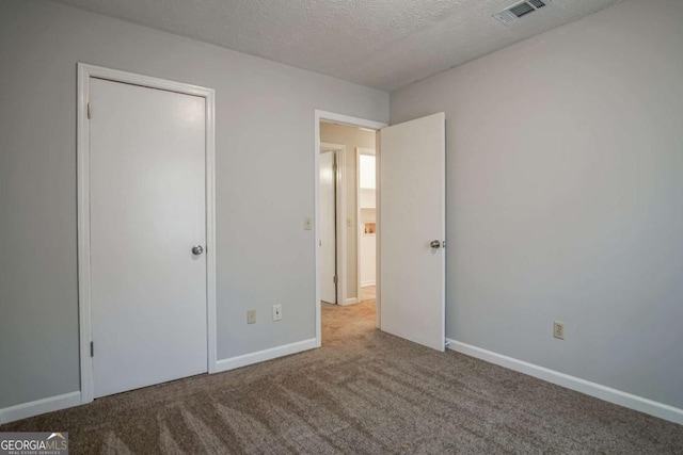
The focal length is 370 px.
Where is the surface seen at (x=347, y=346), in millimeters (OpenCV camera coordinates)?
(52, 1050, 3223)

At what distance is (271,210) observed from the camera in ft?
9.71

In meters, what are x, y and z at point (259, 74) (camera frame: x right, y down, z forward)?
(-0.64, -1.21, 2.89)

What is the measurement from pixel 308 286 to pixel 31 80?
2.28 metres

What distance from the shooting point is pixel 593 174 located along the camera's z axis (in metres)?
2.29

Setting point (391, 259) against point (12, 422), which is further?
point (391, 259)

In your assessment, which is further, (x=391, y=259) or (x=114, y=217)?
(x=391, y=259)

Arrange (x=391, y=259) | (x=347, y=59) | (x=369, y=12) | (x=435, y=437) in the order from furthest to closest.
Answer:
(x=391, y=259) > (x=347, y=59) > (x=369, y=12) > (x=435, y=437)

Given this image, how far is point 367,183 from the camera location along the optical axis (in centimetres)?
617

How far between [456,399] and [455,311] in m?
0.97

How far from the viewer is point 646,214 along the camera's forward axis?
2.10 m

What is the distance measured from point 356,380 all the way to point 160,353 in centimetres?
136

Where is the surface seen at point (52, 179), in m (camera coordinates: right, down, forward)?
(-1.68, -0.28, 2.14)

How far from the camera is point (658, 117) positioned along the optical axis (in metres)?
2.04

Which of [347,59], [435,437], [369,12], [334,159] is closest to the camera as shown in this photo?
[435,437]

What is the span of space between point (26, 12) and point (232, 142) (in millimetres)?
1304

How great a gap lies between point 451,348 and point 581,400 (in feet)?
3.38

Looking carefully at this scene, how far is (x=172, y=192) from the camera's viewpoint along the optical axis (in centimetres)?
252

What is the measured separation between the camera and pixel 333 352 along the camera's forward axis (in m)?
3.10

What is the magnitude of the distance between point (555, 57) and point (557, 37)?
0.39ft

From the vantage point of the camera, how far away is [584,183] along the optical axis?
92.0 inches

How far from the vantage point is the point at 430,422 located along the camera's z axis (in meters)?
2.02
